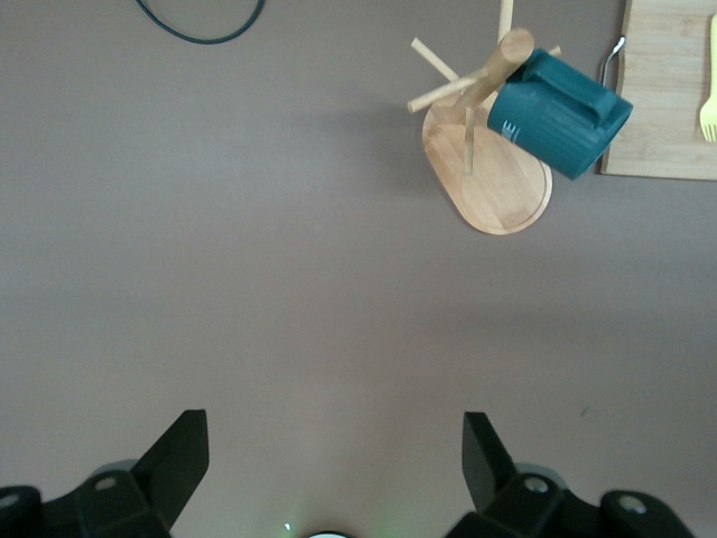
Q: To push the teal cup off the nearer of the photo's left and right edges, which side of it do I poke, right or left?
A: left
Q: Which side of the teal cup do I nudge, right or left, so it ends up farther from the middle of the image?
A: left
